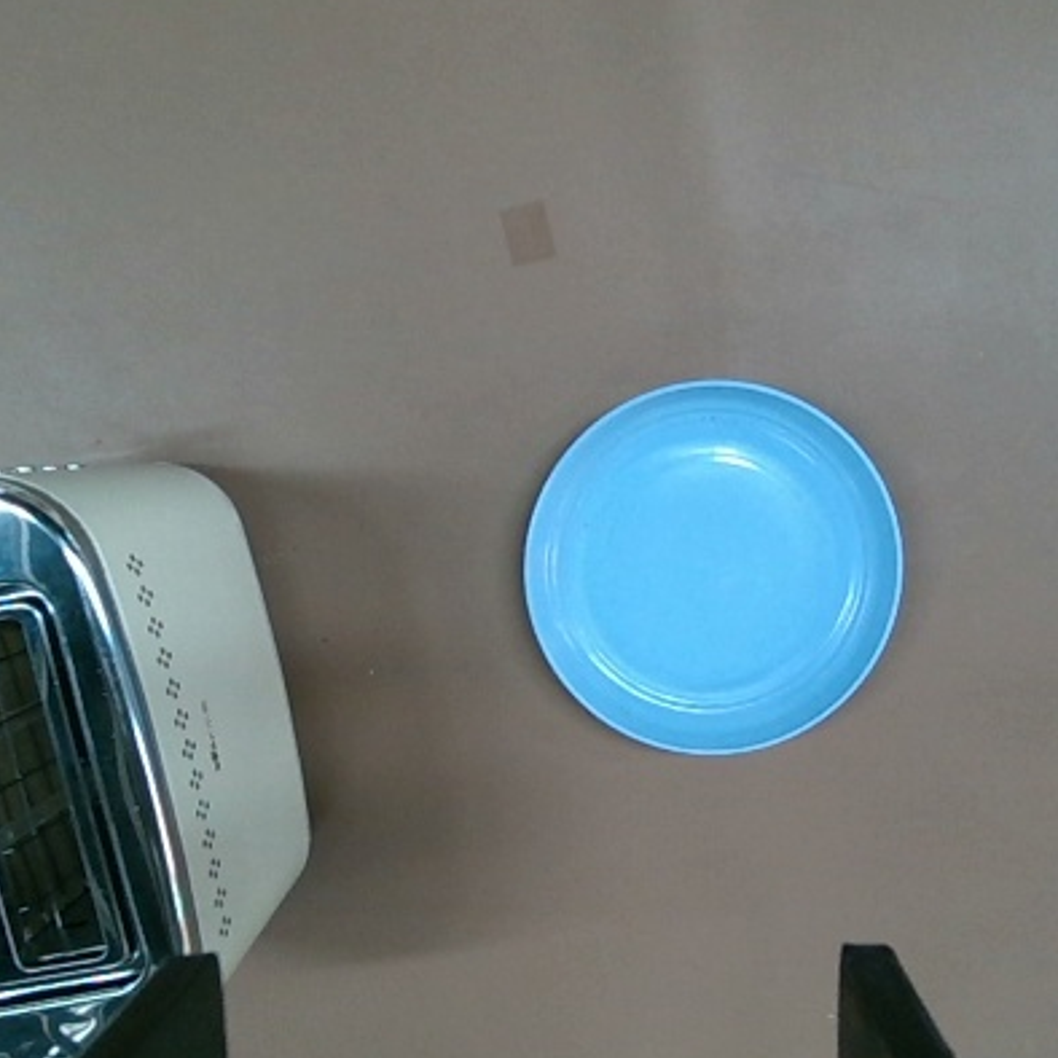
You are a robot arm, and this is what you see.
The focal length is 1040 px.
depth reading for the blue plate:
0.56 metres.
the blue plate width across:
0.20 metres.
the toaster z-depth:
0.39 metres.
